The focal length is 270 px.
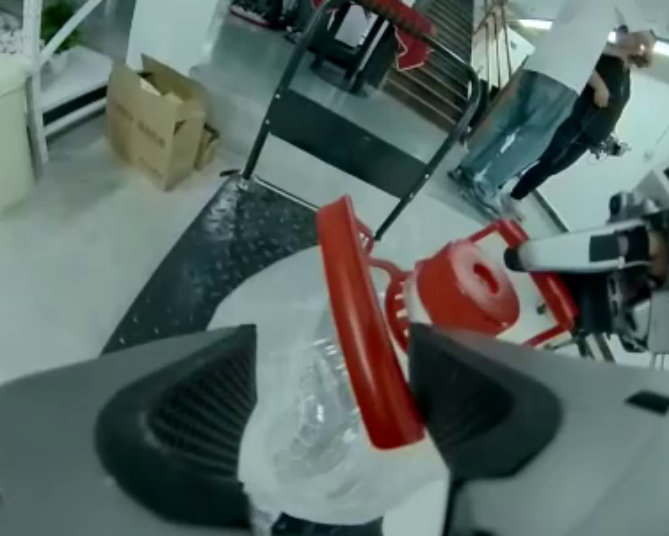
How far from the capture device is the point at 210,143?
0.92 meters

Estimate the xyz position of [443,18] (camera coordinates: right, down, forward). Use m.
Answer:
(1.757, -3.751, 2.794)

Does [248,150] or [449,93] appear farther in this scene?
[449,93]

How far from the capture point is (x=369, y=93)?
6.710 ft

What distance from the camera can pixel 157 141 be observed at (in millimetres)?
721

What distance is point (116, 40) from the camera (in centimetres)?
75.8

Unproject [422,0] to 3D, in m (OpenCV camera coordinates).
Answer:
(0.833, -2.374, 1.586)

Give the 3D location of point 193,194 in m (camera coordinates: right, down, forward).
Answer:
(-0.530, -0.250, 0.906)

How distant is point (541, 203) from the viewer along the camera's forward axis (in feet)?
9.32

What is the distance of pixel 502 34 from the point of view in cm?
243.1

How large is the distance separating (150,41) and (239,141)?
1.830 ft

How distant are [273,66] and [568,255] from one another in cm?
195.8

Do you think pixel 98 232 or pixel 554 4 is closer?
pixel 98 232

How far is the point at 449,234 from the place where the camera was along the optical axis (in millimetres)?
1399

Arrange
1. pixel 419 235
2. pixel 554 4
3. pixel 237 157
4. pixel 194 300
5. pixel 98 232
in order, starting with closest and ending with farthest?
pixel 194 300
pixel 98 232
pixel 237 157
pixel 419 235
pixel 554 4

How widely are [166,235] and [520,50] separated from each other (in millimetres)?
5643

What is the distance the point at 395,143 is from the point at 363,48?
42.17 inches

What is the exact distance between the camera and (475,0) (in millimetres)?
3099

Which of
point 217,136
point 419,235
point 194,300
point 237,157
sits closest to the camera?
point 194,300

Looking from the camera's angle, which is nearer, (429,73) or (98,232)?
(98,232)

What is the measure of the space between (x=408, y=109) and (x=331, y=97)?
1.29 m

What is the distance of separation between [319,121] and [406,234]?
0.90 m

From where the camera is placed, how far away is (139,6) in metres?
0.52
